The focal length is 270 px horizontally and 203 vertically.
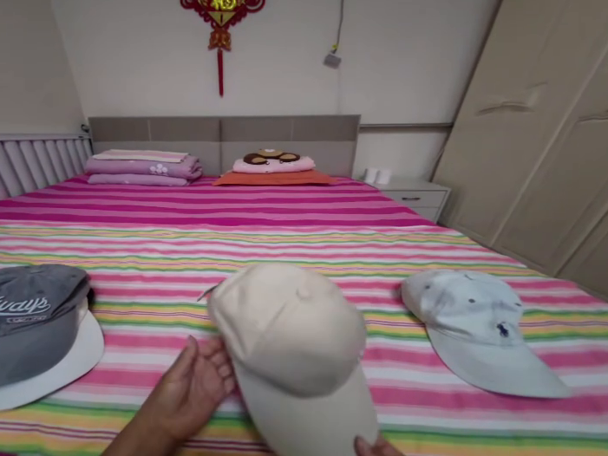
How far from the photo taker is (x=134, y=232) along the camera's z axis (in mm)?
814

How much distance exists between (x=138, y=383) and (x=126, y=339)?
99 millimetres

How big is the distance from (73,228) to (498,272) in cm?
126.3

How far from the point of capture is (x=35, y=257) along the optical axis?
60.5 cm

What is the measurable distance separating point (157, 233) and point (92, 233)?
0.220 meters

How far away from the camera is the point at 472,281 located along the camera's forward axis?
1.837 ft

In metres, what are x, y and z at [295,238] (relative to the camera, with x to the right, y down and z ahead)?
(-0.033, 0.044, 0.923)

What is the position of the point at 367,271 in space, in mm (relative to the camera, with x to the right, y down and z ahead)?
(147, 142, 736)

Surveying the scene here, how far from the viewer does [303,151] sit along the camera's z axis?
2114 mm

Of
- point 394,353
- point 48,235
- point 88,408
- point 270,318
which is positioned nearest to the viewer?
point 270,318

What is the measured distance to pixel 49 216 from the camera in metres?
0.880

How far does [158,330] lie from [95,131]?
231.2 centimetres

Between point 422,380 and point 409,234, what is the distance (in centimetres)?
68.0

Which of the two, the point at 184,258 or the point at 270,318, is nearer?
the point at 270,318

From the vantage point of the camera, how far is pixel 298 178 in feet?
5.704

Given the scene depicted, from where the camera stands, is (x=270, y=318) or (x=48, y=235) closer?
(x=270, y=318)

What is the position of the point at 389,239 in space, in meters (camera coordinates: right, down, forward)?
(0.263, 0.048, 0.985)

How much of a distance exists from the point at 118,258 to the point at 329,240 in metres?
0.642

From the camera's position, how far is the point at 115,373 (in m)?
0.353

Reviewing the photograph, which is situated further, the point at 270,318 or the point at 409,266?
the point at 409,266

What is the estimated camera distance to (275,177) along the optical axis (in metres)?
1.719

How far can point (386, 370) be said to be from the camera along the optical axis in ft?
1.498

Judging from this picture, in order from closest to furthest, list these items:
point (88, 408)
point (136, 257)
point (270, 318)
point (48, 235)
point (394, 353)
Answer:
point (270, 318) < point (88, 408) < point (394, 353) < point (136, 257) < point (48, 235)
